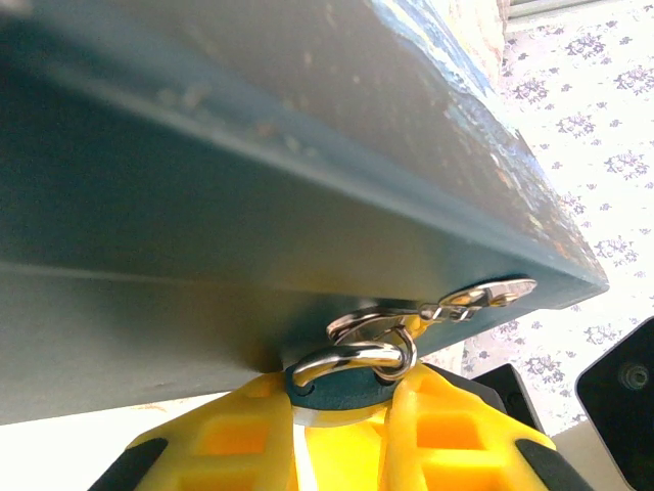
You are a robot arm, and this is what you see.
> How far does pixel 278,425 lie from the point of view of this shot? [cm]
I'd estimate 6.7cm.
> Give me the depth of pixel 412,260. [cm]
Somewhere near 5.0cm.
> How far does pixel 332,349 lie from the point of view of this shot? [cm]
Approximately 6.8cm.
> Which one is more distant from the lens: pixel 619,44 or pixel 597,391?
Farther: pixel 619,44
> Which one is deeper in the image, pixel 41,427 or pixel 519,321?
Pixel 519,321 is deeper.
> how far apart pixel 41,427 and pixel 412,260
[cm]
15.1cm
